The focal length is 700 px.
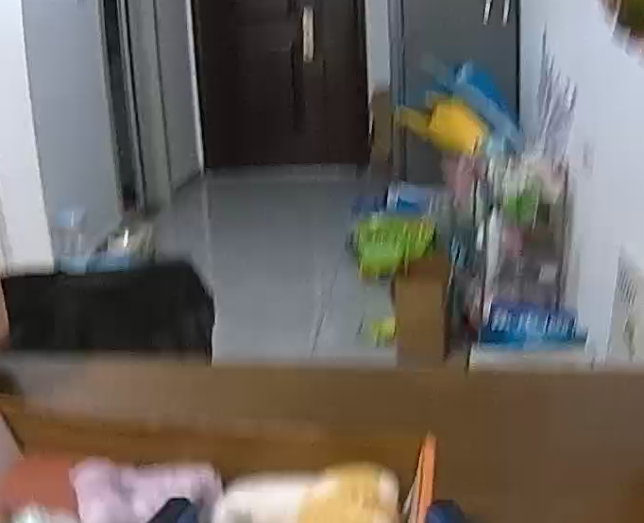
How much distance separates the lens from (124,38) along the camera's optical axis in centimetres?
368.1

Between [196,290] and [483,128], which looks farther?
[483,128]

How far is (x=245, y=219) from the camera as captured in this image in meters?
3.945

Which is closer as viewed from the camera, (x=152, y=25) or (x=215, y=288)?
(x=215, y=288)

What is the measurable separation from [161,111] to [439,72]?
6.307 ft

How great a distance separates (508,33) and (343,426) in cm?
265.6

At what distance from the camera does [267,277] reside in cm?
307.6

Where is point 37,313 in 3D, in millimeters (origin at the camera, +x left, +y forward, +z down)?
(556, 1295, 93)

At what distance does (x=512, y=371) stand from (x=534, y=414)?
0.078 metres

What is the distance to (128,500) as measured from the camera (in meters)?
0.393

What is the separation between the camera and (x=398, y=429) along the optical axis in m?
0.563

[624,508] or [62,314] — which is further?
[62,314]

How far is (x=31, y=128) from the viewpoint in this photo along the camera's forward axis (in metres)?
2.700

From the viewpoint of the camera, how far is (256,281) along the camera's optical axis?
302.0 cm

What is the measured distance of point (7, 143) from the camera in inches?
107.25

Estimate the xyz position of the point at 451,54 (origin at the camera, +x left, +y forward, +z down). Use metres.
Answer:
(-0.554, 2.911, -0.902)

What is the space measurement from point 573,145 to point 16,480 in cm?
184.7
